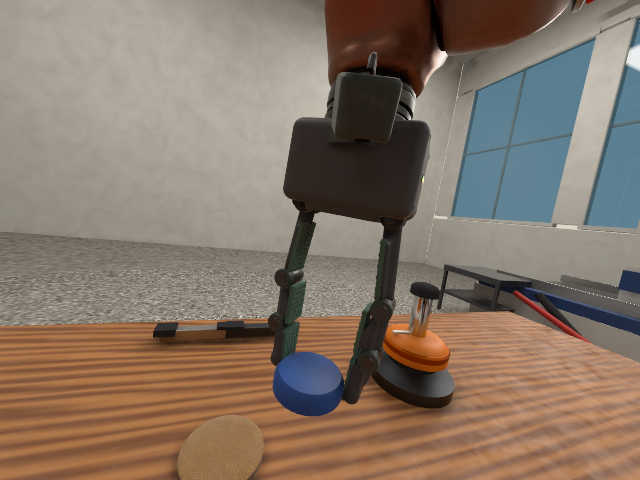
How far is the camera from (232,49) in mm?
5403

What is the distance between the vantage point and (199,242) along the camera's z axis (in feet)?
18.871

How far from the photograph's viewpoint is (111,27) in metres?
4.633

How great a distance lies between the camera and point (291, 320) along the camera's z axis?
0.205 m

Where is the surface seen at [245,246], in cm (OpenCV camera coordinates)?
(-192.0, 16.8, 615.1)

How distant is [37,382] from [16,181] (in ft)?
22.345

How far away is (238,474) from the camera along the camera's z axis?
27.4cm

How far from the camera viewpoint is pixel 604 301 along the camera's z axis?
2494 millimetres

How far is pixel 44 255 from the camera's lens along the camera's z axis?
138.59 inches

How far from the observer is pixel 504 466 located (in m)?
0.340

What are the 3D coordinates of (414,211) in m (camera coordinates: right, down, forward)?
(0.067, -0.020, 0.169)

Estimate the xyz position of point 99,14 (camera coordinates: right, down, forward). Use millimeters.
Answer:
(-4201, -4296, 4546)

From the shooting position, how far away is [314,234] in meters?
6.781

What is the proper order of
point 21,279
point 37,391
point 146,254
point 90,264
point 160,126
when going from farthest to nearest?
point 160,126 > point 146,254 > point 90,264 > point 21,279 > point 37,391

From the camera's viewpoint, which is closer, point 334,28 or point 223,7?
point 334,28

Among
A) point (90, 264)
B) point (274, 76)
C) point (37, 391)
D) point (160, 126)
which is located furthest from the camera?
point (274, 76)

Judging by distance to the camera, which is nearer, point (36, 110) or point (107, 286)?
point (107, 286)

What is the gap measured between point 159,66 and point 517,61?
861.7 cm

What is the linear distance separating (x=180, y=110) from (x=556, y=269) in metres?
8.804

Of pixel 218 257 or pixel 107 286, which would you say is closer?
pixel 107 286

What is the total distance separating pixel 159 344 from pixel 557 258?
7084mm

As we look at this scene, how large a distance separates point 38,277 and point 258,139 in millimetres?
4611

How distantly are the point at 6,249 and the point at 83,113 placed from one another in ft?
9.355
